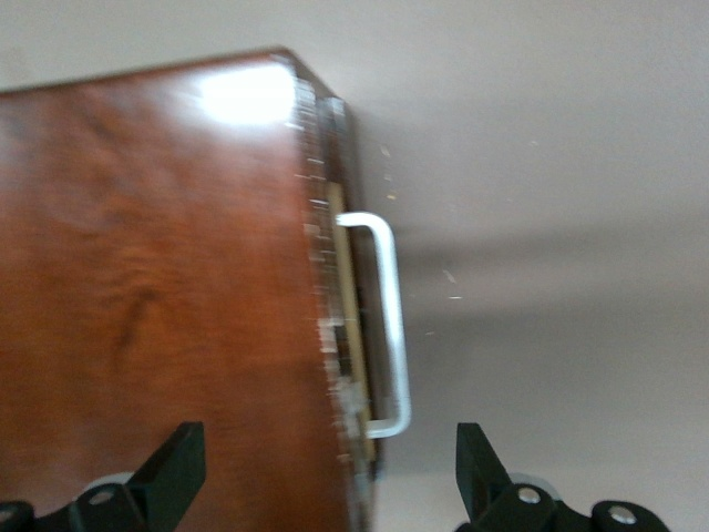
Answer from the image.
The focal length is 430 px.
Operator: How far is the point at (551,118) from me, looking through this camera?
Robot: Close to 39.3 centimetres.
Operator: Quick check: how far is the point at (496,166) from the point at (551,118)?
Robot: About 6.4 centimetres.
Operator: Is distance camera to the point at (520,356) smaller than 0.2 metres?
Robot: no
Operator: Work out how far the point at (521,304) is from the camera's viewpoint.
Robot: 44.1 centimetres or so.
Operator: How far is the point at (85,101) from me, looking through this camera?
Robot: About 21.9 centimetres.
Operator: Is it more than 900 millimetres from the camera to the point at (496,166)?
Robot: no
